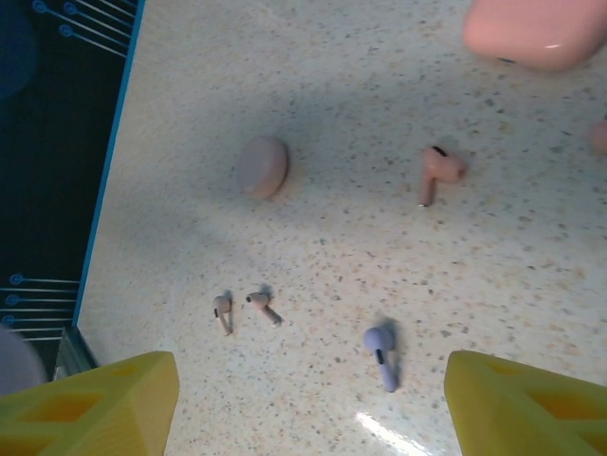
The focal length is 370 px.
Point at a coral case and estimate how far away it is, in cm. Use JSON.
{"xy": [536, 32], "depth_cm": 15.0}
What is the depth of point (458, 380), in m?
0.086
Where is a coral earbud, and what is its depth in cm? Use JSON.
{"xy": [436, 171], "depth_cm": 18.2}
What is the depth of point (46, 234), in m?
0.651
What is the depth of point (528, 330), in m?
0.153
